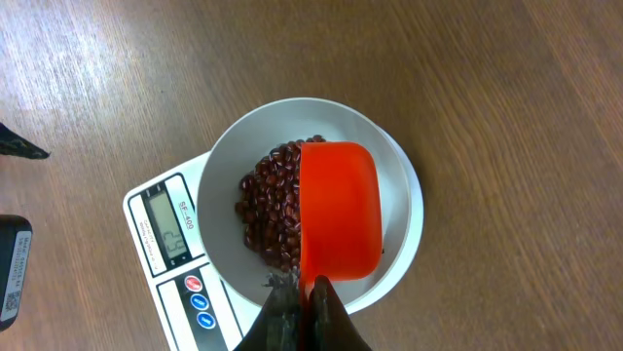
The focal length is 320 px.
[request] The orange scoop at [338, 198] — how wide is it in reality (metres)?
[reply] Something like 0.030 metres.
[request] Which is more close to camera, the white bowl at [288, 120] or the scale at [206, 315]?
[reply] The white bowl is closer.
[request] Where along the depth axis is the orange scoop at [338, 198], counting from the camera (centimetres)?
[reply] The depth is 11.5 centimetres.
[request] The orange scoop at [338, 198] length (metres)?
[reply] Roughly 0.053 metres at its longest.
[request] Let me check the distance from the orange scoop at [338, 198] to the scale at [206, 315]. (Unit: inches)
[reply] I get 7.1 inches.
